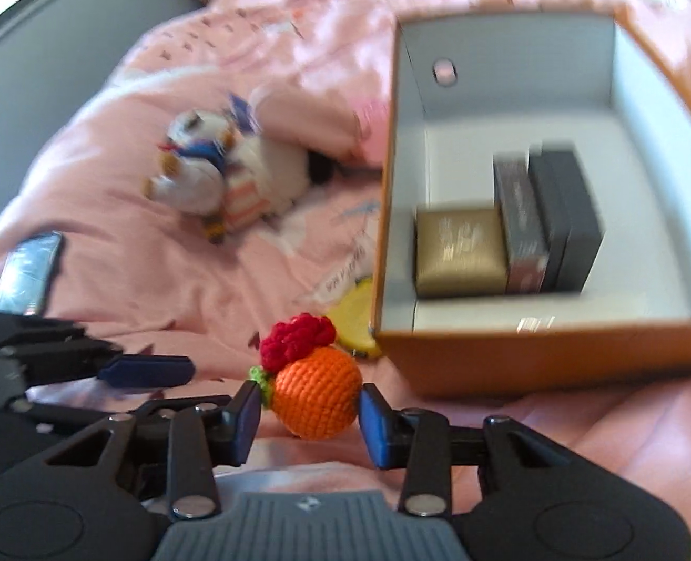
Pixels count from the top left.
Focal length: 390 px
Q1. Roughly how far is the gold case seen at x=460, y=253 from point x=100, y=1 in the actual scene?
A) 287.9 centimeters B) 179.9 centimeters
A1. B) 179.9 centimeters

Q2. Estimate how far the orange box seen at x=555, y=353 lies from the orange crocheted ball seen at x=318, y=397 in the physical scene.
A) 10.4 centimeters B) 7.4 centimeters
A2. A) 10.4 centimeters

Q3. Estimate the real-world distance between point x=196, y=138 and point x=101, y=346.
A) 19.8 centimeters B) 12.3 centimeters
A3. A) 19.8 centimeters

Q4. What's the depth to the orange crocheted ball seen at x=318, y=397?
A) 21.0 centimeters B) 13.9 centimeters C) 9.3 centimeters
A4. B) 13.9 centimeters

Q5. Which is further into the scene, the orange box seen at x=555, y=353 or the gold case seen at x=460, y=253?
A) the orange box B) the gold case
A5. B) the gold case

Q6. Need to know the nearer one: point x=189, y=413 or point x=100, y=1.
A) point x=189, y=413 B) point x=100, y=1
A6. A) point x=189, y=413

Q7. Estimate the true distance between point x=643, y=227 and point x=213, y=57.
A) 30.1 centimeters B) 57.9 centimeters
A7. B) 57.9 centimeters

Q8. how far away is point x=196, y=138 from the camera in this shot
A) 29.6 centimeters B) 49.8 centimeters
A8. A) 29.6 centimeters

